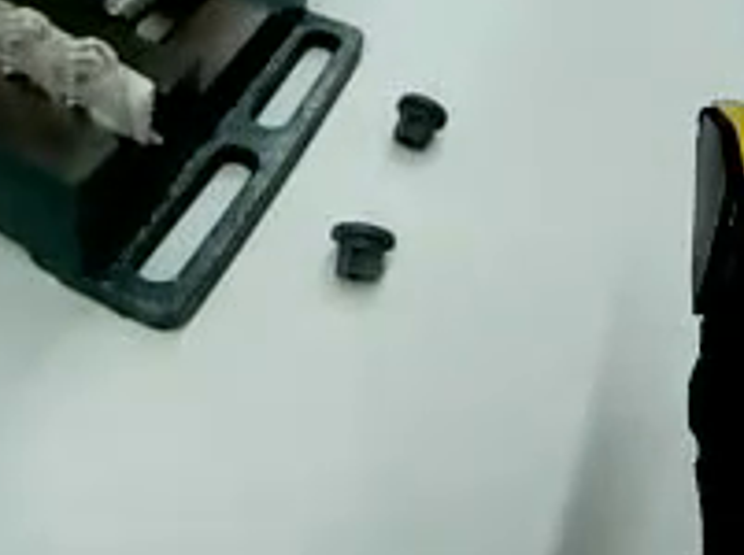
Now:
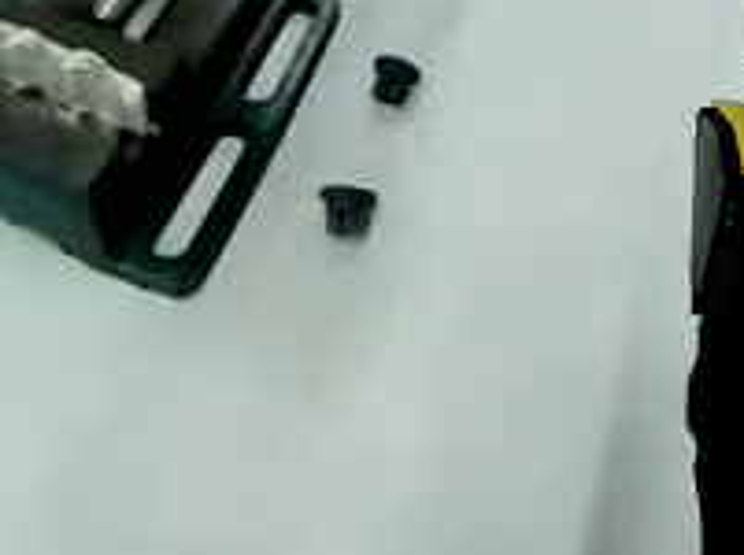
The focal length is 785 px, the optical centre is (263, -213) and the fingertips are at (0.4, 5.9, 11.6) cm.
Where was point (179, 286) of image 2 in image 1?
[167, 314]
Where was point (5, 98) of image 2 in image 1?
out of view
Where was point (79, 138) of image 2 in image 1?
[72, 135]
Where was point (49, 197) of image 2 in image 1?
[32, 195]
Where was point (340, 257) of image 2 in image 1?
[351, 297]
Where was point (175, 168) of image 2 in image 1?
[174, 185]
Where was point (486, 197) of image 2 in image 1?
[503, 245]
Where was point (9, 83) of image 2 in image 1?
[1, 64]
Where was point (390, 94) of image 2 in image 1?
[413, 136]
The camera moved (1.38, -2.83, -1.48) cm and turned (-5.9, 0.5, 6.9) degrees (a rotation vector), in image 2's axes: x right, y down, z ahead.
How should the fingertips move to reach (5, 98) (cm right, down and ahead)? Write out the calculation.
In image 1: out of view, so can't triangulate
Depth by eye ≈ 21.7 cm
Right of the camera ≈ -7.9 cm
Down from the camera ≈ 9.5 cm
Offset = (right, down, depth) - fingertips = (-7.9, 9.5, 21.7) - (0.4, 5.9, 11.6) = (-8.3, 3.6, 10.1) cm
Is that point where the fingertips would close? no
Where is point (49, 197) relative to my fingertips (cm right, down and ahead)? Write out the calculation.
In image 1: (32, 195)
Lens distortion: too large to triangulate
Depth by eye ≈ 19.7 cm
Right of the camera ≈ -6.1 cm
Down from the camera ≈ 11.8 cm
Offset = (right, down, depth) - fingertips = (-6.1, 11.8, 19.7) - (0.4, 5.9, 11.6) = (-6.5, 5.9, 8.1) cm
Is that point where the fingertips would close? no
